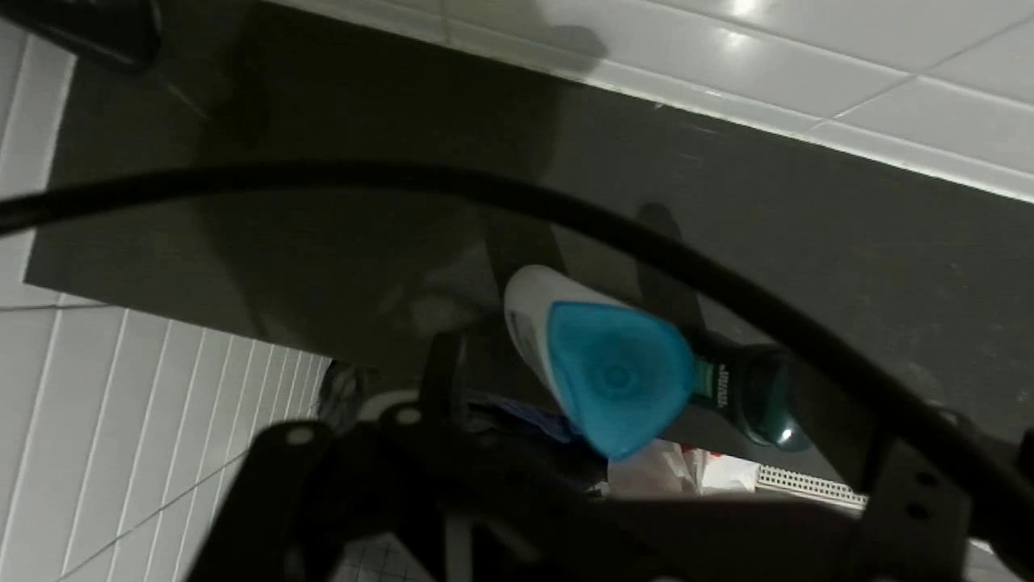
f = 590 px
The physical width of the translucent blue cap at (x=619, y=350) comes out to 39 mm.
